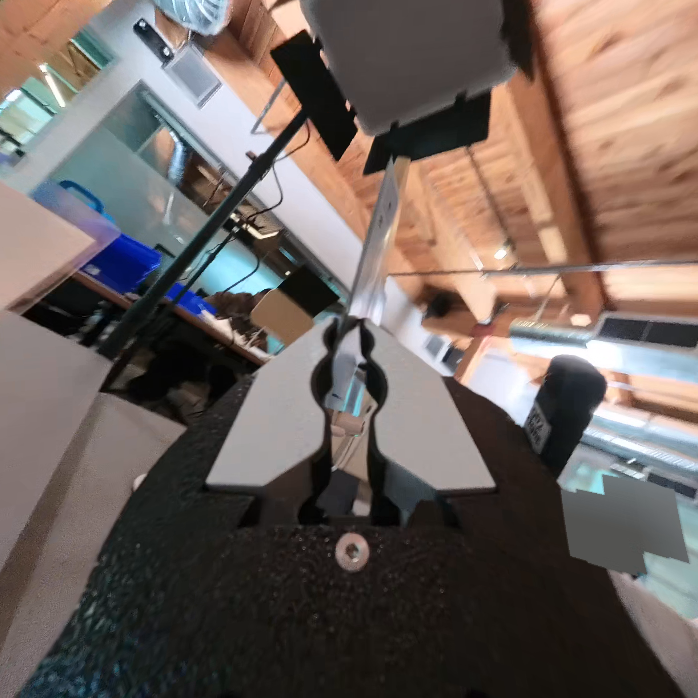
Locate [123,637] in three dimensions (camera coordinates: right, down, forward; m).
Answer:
(-0.031, 0.040, 0.041)

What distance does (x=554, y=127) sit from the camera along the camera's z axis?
2166 millimetres

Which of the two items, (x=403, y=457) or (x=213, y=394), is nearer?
(x=403, y=457)

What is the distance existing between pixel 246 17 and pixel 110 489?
4.218 metres

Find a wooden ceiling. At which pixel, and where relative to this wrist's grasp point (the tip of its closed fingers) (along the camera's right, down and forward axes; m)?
(604, 113), offset (1.717, -1.567, 1.817)

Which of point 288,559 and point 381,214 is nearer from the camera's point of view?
point 288,559

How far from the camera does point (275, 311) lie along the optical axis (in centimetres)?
164.5

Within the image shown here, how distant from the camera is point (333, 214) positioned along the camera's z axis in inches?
160.00

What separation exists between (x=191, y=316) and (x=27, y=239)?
4.801 feet

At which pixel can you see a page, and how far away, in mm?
(381,241), 151 mm

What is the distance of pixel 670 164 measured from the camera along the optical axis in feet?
6.547

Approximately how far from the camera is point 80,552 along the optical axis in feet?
0.636

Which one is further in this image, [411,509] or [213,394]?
[213,394]

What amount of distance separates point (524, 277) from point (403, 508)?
4.262 metres

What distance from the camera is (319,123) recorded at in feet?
1.659

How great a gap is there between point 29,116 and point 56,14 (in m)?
1.530

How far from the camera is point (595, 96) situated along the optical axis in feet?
6.302

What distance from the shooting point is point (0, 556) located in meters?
0.118

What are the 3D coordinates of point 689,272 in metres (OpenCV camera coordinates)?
(2.926, -0.662, 2.520)
